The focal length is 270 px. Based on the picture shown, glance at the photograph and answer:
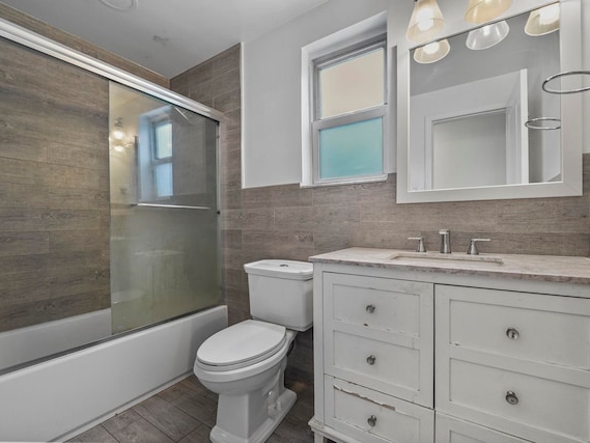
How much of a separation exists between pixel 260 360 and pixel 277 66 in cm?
185

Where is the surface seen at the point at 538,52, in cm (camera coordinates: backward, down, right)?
(-119, -74, 107)

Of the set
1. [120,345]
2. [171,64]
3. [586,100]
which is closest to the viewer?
[586,100]

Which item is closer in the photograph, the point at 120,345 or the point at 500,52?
the point at 500,52

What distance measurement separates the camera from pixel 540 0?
46.0 inches

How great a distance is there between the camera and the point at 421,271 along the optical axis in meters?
0.98

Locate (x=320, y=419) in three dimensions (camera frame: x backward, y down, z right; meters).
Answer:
(-1.21, 0.88, 0.12)

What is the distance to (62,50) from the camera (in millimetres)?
1366

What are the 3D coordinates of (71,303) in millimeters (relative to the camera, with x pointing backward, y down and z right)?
(-1912, 573, -1568)

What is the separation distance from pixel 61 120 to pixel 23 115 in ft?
0.67

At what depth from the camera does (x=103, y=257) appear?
207 centimetres

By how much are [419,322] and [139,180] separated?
1733mm

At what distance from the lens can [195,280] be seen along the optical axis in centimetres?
202

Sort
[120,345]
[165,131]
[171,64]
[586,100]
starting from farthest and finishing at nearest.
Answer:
1. [171,64]
2. [165,131]
3. [120,345]
4. [586,100]

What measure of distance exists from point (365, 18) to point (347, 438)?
213 centimetres

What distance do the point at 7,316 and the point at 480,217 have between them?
2.73 meters

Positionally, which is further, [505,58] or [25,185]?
[25,185]

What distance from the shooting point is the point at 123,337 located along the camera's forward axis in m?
1.55

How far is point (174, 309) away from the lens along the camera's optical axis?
1.87 meters

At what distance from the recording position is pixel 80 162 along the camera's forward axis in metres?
1.96

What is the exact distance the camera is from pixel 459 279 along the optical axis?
3.00 feet

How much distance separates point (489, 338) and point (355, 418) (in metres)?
0.64
